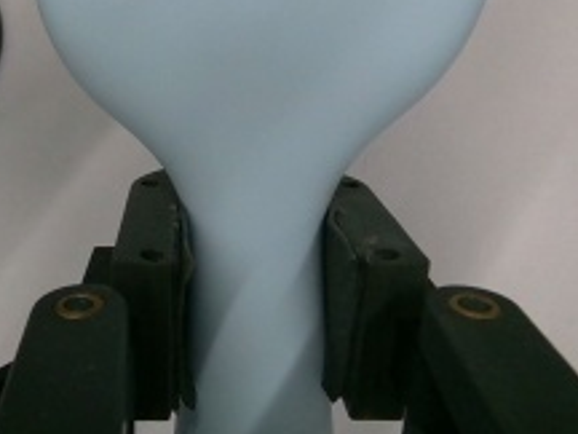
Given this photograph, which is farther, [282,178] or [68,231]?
[68,231]

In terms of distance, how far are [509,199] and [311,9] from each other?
126mm

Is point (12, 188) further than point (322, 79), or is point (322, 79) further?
point (12, 188)

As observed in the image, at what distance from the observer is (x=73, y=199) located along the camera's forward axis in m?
0.171

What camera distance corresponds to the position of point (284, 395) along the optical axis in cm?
8.2

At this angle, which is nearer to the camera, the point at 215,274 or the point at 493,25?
the point at 215,274

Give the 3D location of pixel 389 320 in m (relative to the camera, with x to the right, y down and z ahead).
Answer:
(0.013, 0.013, 0.077)

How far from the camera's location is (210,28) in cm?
7.5

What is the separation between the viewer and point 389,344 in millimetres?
76

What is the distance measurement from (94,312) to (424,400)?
4.0cm

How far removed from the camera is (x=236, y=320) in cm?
7.9

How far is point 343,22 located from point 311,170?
0.064 ft

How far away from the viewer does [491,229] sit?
0.590 ft

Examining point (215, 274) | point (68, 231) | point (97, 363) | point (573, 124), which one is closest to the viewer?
point (97, 363)

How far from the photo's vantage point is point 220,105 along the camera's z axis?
7.7 centimetres

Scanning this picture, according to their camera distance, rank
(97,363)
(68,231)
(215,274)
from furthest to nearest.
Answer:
(68,231) → (215,274) → (97,363)

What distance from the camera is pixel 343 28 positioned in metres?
0.077

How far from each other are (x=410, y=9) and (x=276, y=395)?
55 mm

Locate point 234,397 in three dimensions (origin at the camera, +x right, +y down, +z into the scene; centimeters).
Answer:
(-0.8, 2.5, 8.1)

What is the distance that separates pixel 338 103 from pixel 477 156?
11.9 centimetres

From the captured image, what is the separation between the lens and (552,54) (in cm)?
19.9

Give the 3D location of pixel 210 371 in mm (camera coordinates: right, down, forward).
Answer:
(-11, 22, 81)

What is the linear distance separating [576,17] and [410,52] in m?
0.153
